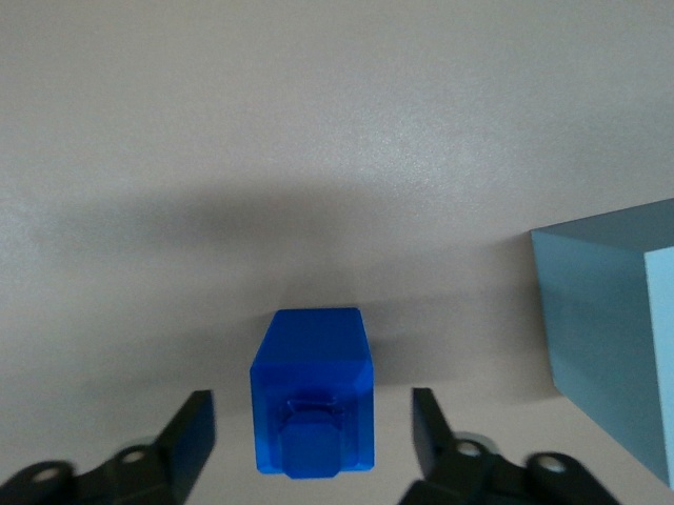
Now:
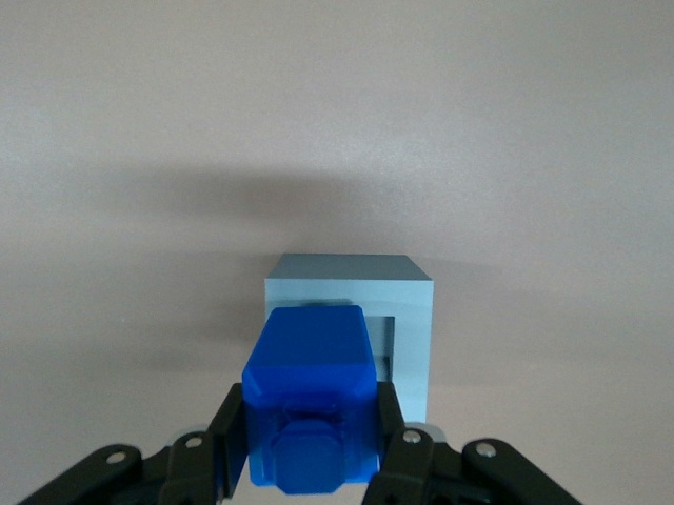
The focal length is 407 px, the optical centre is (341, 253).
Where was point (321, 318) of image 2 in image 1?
moved
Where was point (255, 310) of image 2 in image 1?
[502, 317]
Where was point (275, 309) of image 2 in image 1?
moved
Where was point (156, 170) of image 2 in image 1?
[341, 159]
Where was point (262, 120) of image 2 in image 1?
[473, 55]
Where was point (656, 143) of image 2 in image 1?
out of view
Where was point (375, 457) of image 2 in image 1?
moved
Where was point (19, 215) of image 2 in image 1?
[171, 262]
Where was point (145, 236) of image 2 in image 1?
[341, 251]
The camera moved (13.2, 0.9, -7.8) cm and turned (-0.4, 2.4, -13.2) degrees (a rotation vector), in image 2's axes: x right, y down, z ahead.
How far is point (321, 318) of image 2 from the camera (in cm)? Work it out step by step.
In image 1: it moved, so can't triangulate
Depth by eye: about 19.4 cm
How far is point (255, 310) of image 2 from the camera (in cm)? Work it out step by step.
In image 1: (502, 317)
Lens distortion: small
Corrected for the turn = (502, 317) rotated by (0.4, -2.4, 13.2) degrees = (464, 346)
Shift in x = 464 - 255 = 209 px
Pixels from centre = 464 - 341 = 123 px
Depth = (focal length * move right - pixels from centre * move ahead) / shift = (407 * 13.2 - 123 * (-7.8)) / 209 = (5372.4 - (-959.4)) / 209 = 6331.8 / 209 = 30.3 cm
